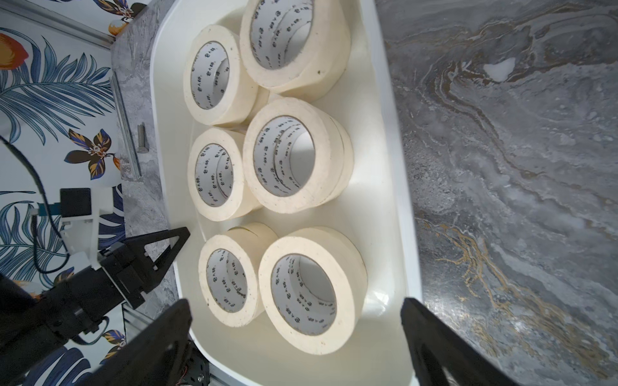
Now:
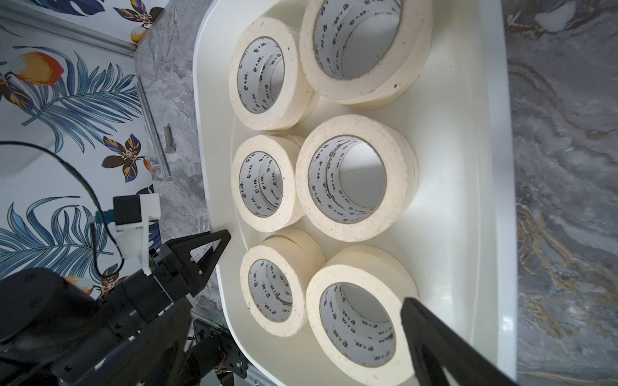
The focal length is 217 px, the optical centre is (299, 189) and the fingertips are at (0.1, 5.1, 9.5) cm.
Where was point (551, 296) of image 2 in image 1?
[490, 317]
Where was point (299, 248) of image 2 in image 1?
[255, 235]
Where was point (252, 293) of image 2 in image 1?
[211, 288]
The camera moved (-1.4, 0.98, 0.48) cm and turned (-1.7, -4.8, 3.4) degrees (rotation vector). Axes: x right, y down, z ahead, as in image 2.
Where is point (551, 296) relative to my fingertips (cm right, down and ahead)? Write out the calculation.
In image 1: (490, 317)
Lens distortion: small
Without the rotation = (490, 317) rotated by (1.7, 4.8, -3.4) degrees = (529, 306)
Disparity in x = 529 − 551 = -22 px
Pixels from centre = 529 − 299 = 230 px
Depth = (focal length × move right − pixels from centre × move ahead) ÷ disparity = (217 × (-1.4) − 230 × 0.48) ÷ (-22) = (-303.8 − 110.4) ÷ (-22) = -414.2 ÷ (-22) = 18.8 cm
Right of the camera ≈ 21.9 cm
Down from the camera ≈ 8.7 cm
From the fingertips = (right, down, depth) − fingertips = (21.9, 8.7, 18.8) − (0.1, 5.1, 9.5) = (21.8, 3.6, 9.3) cm
Between the fingers? no
